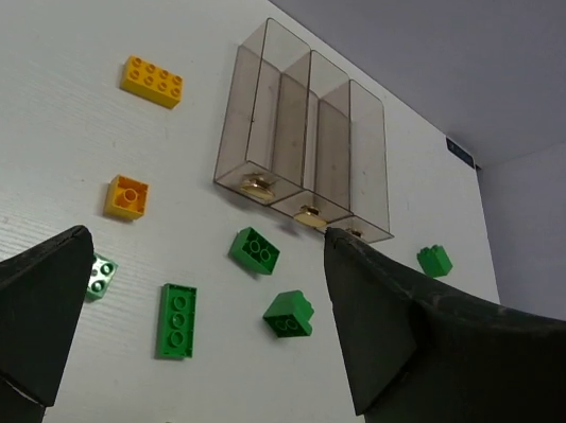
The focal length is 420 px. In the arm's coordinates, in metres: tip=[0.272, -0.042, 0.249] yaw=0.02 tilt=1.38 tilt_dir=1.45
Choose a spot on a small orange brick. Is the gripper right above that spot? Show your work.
Small orange brick: pixel (125, 196)
Spot straight below the gripper: (35, 315)
Error right in the picture ≈ 0.056 m
Error up in the picture ≈ 0.113 m
Picture right, in the arm's axes = (cos(yaw), sin(yaw)) = (cos(0.02), sin(0.02)) = (1.000, 0.020)
Picture up, in the arm's axes = (-sin(yaw), cos(yaw)) = (-0.020, 1.000)
Move = error right · picture right + error up · picture up = 0.056 · (1.000, 0.020) + 0.113 · (-0.020, 1.000) = (0.054, 0.114) m
Target = tip + move = (0.272, -0.042) + (0.054, 0.114) = (0.326, 0.072) m
Distance to move = √(0.054² + 0.114²) = 0.126 m
Lined up (within 0.02 m)? 0.126 ≥ 0.02, so no
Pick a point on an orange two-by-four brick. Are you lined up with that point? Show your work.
Orange two-by-four brick: pixel (152, 81)
Spot straight below the gripper: (35, 315)
Error right in the picture ≈ 0.063 m
Error up in the picture ≈ 0.243 m
Picture right, in the arm's axes = (cos(yaw), sin(yaw)) = (cos(0.02), sin(0.02)) = (1.000, 0.020)
Picture up, in the arm's axes = (-sin(yaw), cos(yaw)) = (-0.020, 1.000)
Move = error right · picture right + error up · picture up = 0.063 · (1.000, 0.020) + 0.243 · (-0.020, 1.000) = (0.058, 0.244) m
Target = tip + move = (0.272, -0.042) + (0.058, 0.244) = (0.330, 0.202) m
Distance to move = √(0.058² + 0.244²) = 0.251 m
Lined up (within 0.02 m)? 0.251 ≥ 0.02, so no
